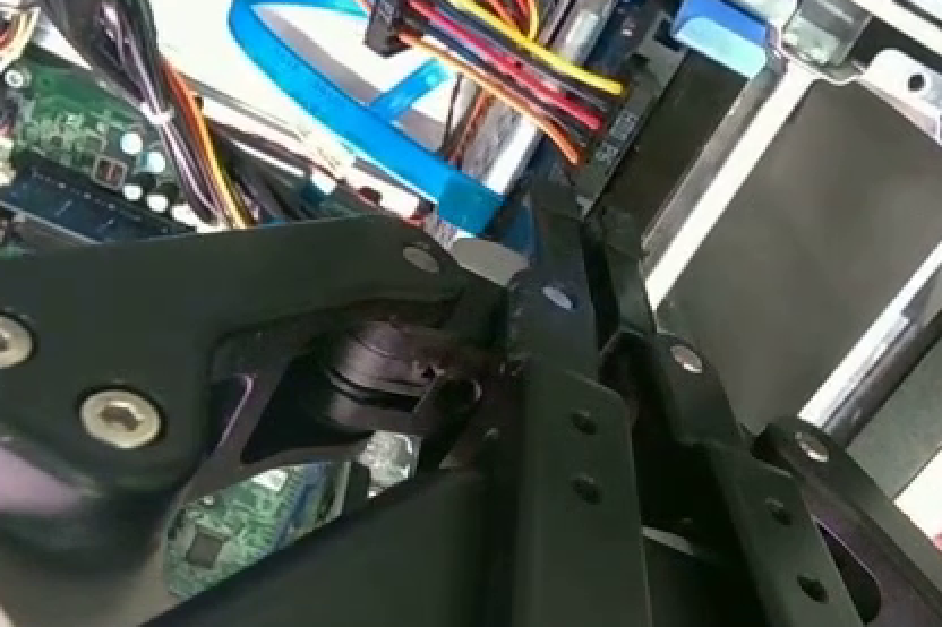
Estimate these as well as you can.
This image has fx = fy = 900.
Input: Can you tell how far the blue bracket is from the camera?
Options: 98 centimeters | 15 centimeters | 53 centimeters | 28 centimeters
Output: 15 centimeters
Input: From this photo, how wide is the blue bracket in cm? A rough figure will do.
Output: 1 centimeter
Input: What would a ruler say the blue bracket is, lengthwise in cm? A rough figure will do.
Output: 2 centimeters
